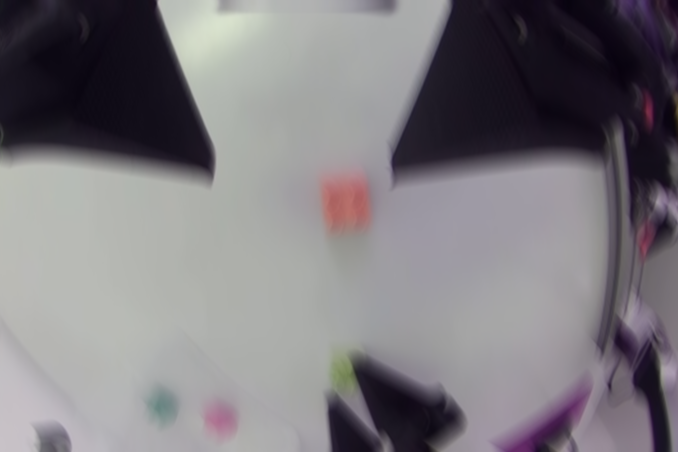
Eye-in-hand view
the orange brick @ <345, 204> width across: 3.2 cm.
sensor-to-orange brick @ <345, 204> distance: 18.8 cm.
